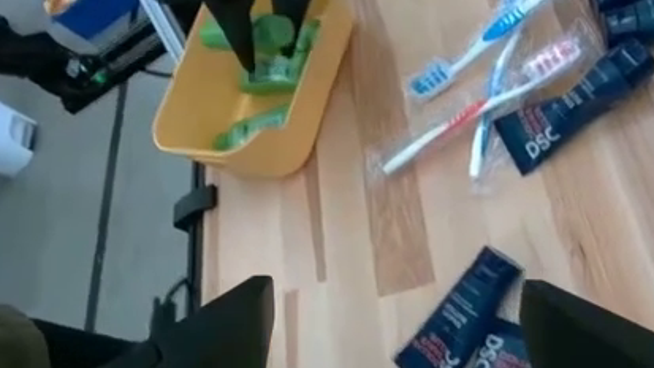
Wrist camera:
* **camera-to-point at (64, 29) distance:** 126.0 in
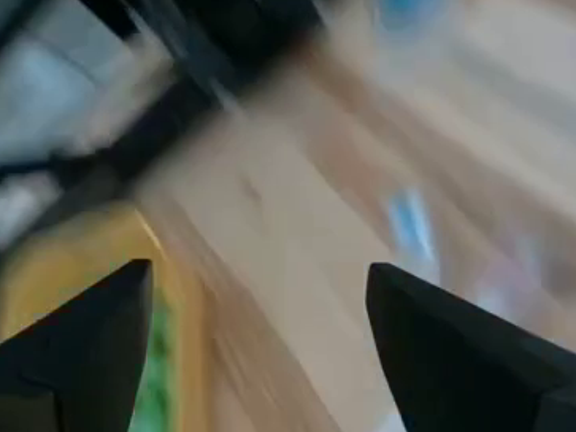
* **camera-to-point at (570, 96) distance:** 12.4 in
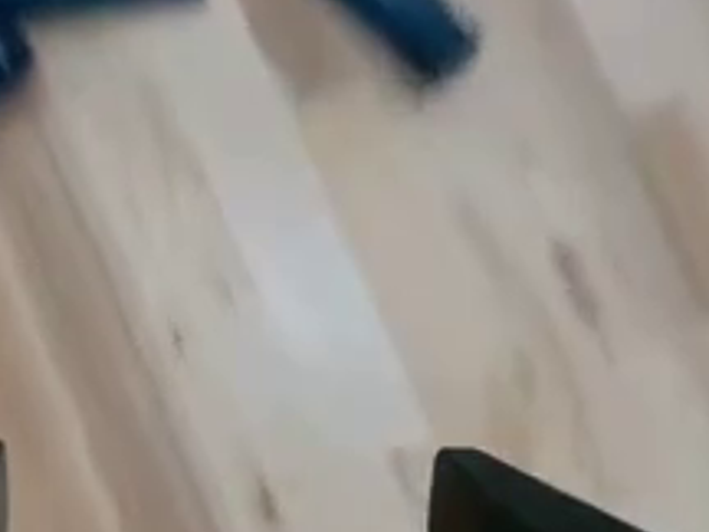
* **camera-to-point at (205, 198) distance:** 17.5 in
